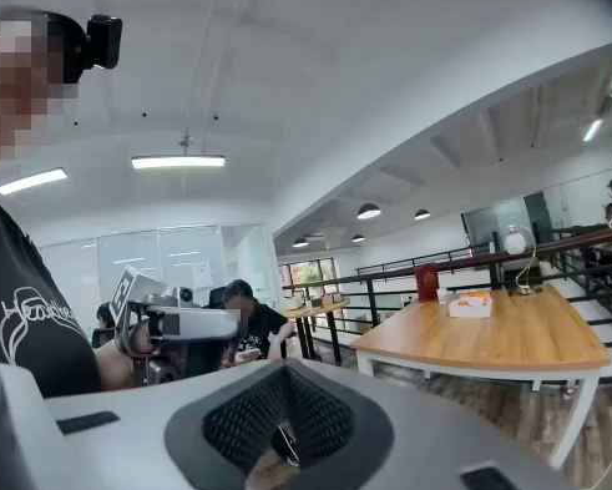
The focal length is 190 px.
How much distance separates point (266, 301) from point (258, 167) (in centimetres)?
289.2

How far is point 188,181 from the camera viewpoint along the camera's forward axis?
3262mm

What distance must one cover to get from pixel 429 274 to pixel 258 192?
3.718m

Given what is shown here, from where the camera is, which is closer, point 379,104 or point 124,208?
point 379,104

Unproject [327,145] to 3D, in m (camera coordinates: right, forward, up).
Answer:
(0.324, 2.624, 1.441)

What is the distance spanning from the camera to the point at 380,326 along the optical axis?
3.424ft

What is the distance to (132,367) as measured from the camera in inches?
5.86

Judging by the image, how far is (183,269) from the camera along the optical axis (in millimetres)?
2885

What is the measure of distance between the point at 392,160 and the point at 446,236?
228.34 inches

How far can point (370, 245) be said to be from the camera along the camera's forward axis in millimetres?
8260

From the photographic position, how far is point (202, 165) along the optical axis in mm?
2317

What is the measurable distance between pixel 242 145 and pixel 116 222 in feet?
8.845

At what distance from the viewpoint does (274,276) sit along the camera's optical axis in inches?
152.32

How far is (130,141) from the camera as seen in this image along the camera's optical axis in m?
2.168

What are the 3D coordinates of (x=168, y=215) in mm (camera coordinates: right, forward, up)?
(-2504, 2967, 615)

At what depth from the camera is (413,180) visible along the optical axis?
585.1cm

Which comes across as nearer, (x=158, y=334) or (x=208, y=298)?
(x=158, y=334)

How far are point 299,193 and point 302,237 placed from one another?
3320 millimetres

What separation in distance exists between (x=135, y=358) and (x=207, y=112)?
11.371 ft

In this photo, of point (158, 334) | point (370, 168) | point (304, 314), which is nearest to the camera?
point (158, 334)

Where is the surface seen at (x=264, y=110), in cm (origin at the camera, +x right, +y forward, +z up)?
(-62.5, 280.9, 226.8)

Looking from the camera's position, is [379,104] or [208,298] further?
[208,298]

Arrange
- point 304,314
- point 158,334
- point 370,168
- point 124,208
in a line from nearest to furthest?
point 158,334 < point 304,314 < point 370,168 < point 124,208
